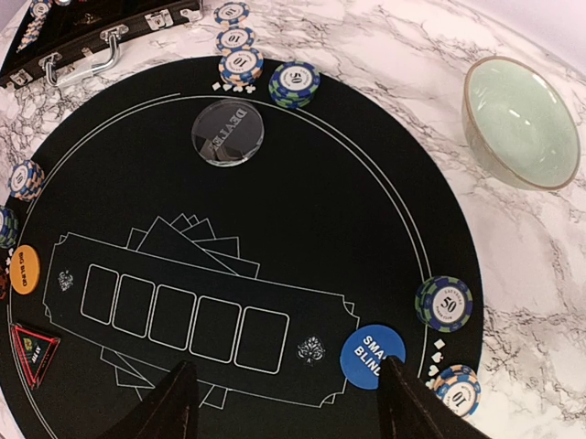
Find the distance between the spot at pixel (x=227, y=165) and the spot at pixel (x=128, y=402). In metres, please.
Around 0.214 metres.

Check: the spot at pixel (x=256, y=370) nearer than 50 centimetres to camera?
Yes

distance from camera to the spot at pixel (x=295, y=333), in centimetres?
About 21.7 centimetres.

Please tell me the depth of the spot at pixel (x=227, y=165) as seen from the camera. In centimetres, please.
Estimated at 24.9 centimetres.

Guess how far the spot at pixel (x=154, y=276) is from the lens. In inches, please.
I'd estimate 9.1 inches.

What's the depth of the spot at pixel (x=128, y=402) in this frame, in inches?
The camera is 8.2 inches from the spot at pixel (x=128, y=402).

